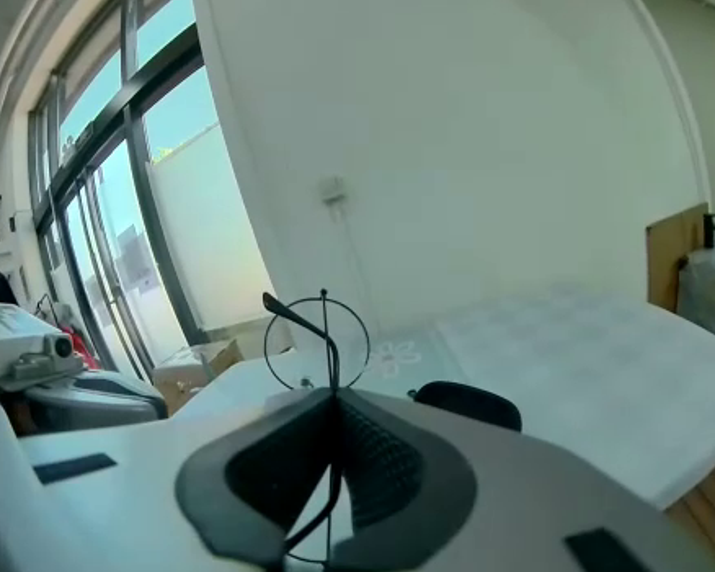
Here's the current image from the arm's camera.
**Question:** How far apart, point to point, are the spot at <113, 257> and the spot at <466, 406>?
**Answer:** approximately 253.3 centimeters

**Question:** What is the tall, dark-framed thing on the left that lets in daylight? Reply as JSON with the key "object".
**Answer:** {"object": "window"}

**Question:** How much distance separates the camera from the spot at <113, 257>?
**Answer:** approximately 151.4 centimeters

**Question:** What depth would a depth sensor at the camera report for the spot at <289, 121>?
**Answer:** approximately 82.2 centimeters

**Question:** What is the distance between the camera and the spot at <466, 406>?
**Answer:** approximately 33.2 centimeters

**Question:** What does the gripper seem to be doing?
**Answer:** holding a pair of glasses

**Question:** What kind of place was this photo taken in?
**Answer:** a bright room with large windows

